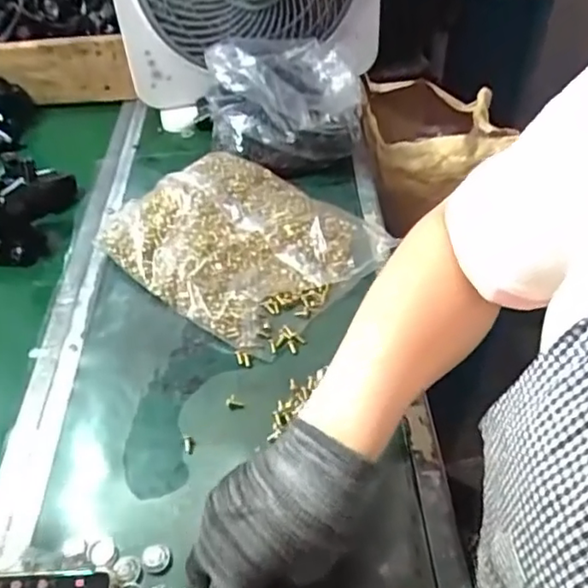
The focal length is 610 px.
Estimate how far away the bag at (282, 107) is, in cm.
68.7
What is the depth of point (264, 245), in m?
0.576
